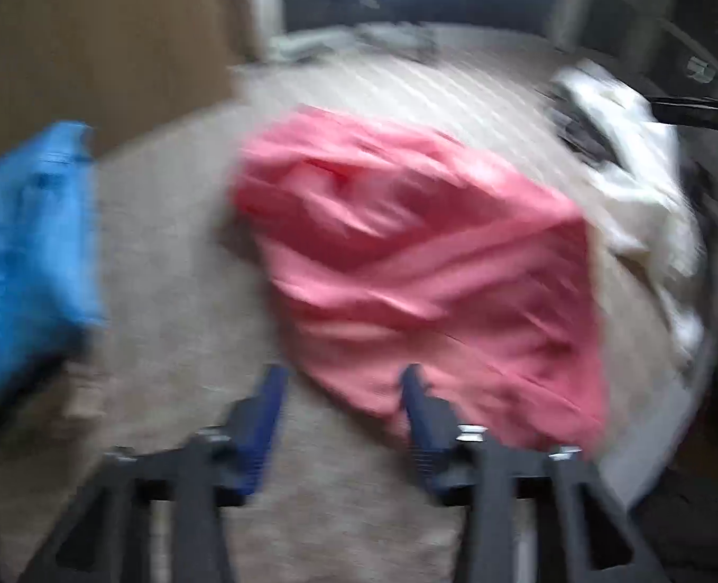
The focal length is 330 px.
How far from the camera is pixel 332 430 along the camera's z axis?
0.191 m

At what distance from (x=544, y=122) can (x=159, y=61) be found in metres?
0.527

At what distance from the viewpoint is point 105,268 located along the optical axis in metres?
0.232

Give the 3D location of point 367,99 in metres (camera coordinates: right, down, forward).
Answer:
(0.014, -0.244, 0.365)

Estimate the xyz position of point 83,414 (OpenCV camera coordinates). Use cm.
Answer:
(-21.0, 9.6, 17.1)

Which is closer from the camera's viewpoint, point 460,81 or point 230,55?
point 230,55

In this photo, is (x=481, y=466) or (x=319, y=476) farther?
(x=319, y=476)

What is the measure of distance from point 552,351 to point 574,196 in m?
0.215

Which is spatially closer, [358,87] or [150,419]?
[150,419]

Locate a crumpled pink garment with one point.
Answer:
(415, 266)

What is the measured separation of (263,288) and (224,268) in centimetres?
3.9

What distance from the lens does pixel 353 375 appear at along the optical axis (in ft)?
0.641

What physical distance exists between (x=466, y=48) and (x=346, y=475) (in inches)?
28.27

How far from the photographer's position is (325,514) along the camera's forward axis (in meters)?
0.164

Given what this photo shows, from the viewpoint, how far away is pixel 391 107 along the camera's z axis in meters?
0.359

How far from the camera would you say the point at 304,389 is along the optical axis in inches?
7.93

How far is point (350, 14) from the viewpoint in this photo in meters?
0.458

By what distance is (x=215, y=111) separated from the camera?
13.94 inches
